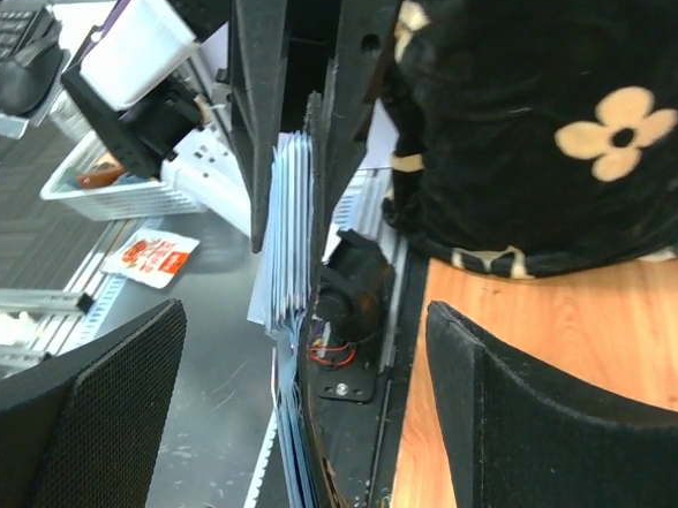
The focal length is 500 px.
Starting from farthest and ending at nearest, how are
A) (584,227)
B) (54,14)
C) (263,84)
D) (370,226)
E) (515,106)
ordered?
(370,226), (54,14), (584,227), (515,106), (263,84)

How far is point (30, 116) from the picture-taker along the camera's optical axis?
0.51 meters

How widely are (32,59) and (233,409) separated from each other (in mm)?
453

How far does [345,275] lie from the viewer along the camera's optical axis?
519mm

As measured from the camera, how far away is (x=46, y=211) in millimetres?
2673

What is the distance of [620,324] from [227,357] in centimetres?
47.2

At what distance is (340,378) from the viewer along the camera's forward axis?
0.59 meters

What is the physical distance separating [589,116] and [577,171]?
2.43 inches

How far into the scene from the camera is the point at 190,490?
1.804ft

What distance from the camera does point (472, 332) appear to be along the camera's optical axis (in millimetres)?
115

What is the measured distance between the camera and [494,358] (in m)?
0.10

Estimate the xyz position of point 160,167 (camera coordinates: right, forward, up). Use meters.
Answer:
(-0.181, 0.498, 0.088)

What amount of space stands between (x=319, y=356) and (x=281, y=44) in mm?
477

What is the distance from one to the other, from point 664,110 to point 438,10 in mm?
221

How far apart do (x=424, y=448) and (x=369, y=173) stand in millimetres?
460

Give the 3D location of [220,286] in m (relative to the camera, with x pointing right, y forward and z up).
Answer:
(-0.179, 0.746, -0.049)

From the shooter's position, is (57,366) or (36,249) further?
(36,249)

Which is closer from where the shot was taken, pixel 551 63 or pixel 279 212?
pixel 279 212

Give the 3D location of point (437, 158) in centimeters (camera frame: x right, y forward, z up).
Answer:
(11.6, 58.6, 11.3)

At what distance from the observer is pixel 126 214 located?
912 mm

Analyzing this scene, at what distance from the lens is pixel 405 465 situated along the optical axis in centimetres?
51.0

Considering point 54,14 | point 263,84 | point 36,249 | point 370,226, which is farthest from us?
point 36,249

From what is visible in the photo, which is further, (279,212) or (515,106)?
(515,106)
